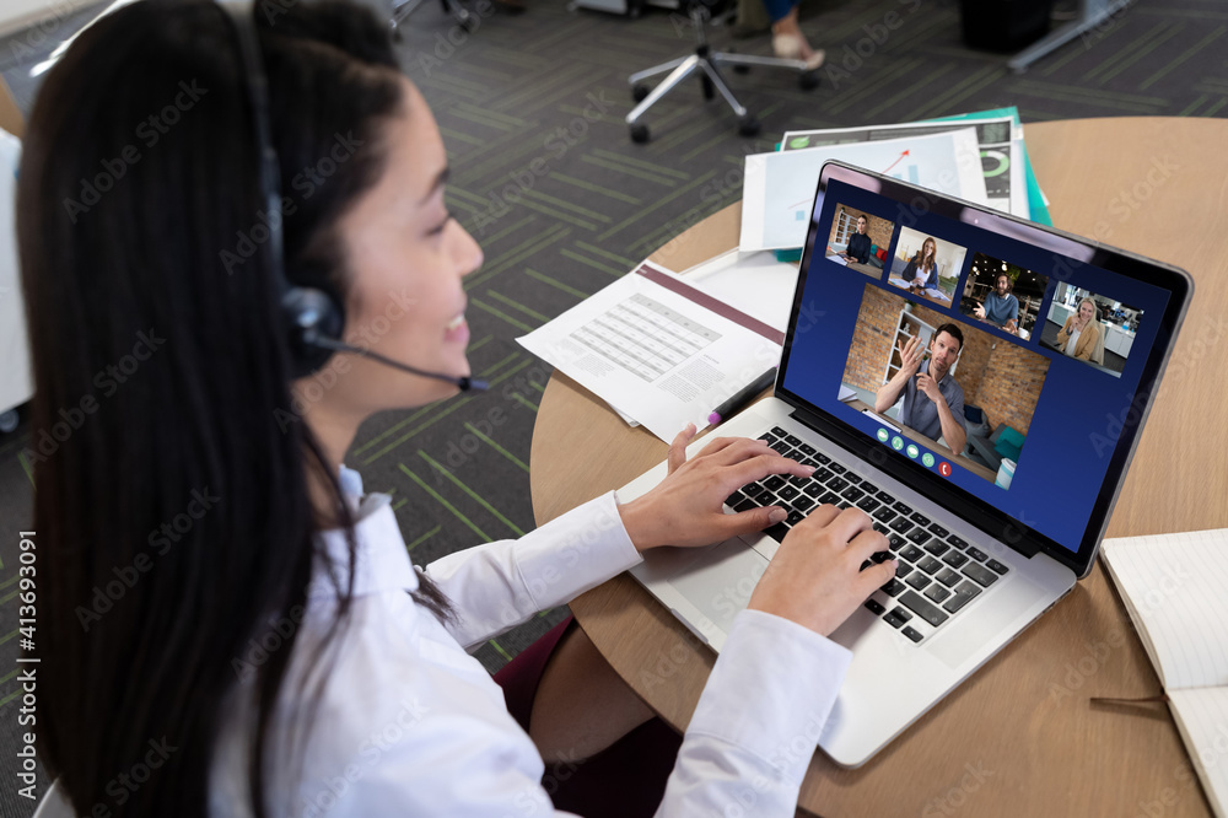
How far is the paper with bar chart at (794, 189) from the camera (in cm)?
122.9
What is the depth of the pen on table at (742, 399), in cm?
99.0
